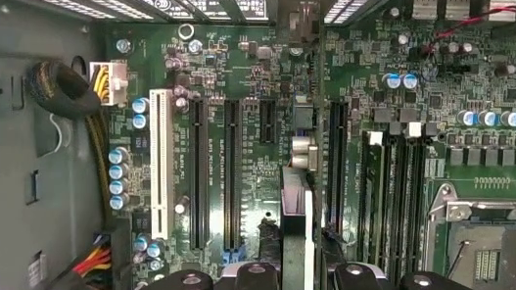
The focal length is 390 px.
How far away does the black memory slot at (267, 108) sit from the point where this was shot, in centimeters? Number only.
22
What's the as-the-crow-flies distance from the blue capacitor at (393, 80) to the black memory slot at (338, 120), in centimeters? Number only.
4
